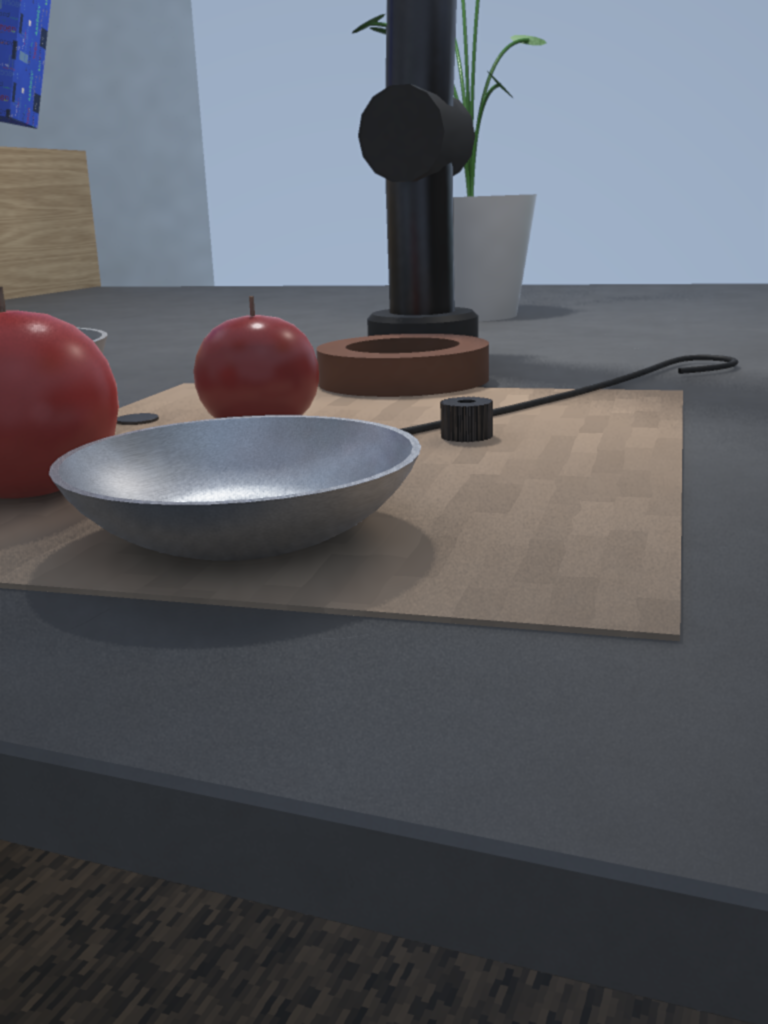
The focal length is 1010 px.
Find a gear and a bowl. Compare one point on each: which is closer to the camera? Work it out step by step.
Gear: at (466, 419), depth ~ 49.8 cm
Bowl: at (237, 474), depth ~ 41.5 cm
Compare the depths: 41.5 < 49.8
Closer: bowl
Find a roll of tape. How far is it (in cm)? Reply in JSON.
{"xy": [403, 367], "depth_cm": 62.0}
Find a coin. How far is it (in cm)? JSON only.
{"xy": [137, 419], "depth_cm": 57.6}
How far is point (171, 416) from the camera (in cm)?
59.1
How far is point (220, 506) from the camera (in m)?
0.304
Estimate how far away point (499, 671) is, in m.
0.262
